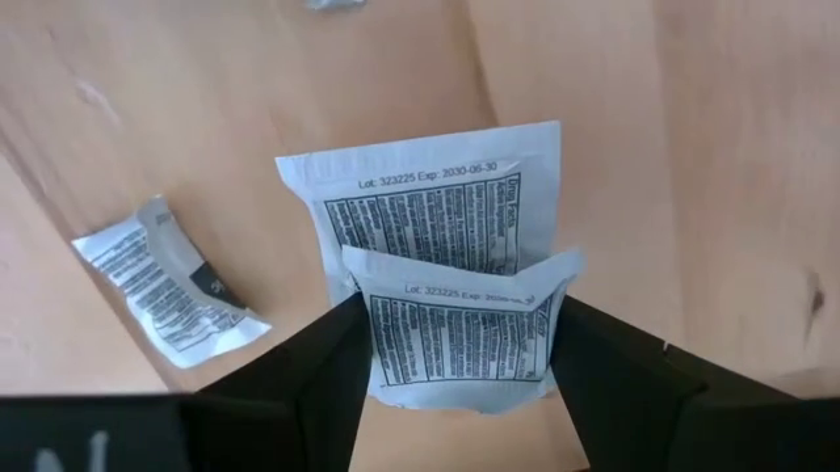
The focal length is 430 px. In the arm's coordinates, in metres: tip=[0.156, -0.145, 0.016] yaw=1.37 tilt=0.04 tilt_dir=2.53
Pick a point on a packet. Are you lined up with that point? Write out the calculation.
Packet: at (197, 321)
Where the gripper would land: (462, 313)
Offset right in the picture ≈ -0.084 m
Offset up in the picture ≈ -0.016 m
Picture right, in the arm's axes = (cos(yaw), sin(yaw)) = (cos(1.37), sin(1.37)) = (0.199, 0.980)
Picture up, in the arm's axes = (-sin(yaw), cos(yaw)) = (-0.980, 0.199)
Move = offset right * picture right + offset up * picture up = -0.084 * (0.199, 0.980) + (-0.016) * (-0.980, 0.199) = (-0.001, -0.086) m
Target = tip + move = (0.156, -0.145) + (-0.001, -0.086) = (0.155, -0.231) m
Distance to move = sqrt((-0.001)^2 + (-0.086)^2) = 0.086 m
Lined up (within 0.02 m)? 0.086 >= 0.02, so no
